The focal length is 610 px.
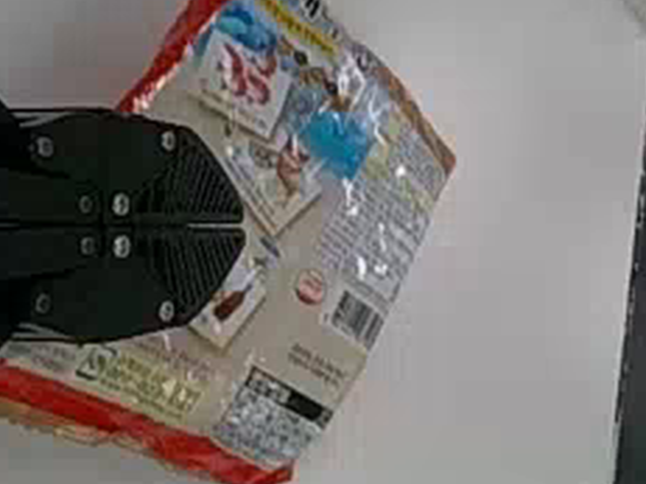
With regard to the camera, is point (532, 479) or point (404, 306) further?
point (532, 479)

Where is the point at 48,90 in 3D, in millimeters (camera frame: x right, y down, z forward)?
(-108, -61, 264)

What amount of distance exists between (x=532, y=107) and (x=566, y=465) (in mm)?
277

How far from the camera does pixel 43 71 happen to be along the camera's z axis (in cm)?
26.3

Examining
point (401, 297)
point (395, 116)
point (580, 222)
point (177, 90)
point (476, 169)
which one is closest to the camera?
point (177, 90)

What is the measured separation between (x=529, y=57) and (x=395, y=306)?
0.24 metres

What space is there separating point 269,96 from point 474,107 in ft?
0.66

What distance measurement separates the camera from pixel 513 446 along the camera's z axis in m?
0.41

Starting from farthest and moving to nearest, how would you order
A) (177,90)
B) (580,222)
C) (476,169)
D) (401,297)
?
1. (580,222)
2. (476,169)
3. (401,297)
4. (177,90)

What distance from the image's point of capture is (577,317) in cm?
46.5

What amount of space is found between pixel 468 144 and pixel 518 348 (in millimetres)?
150

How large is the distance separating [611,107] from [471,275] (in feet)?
0.82

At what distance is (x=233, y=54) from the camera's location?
24.6 cm

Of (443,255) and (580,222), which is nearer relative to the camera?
(443,255)

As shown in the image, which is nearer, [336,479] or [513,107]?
[336,479]

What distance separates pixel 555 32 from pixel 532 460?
13.36 inches

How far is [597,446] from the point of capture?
46.9 cm

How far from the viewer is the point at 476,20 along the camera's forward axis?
0.42 metres

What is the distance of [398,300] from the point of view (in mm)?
360

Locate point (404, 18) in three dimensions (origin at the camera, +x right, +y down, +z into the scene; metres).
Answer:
(0.052, -0.143, 0.379)

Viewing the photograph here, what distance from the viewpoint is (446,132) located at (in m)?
0.39

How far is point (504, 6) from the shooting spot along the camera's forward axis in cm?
43.8

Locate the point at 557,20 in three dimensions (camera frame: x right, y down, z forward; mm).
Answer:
(196, -186, 478)
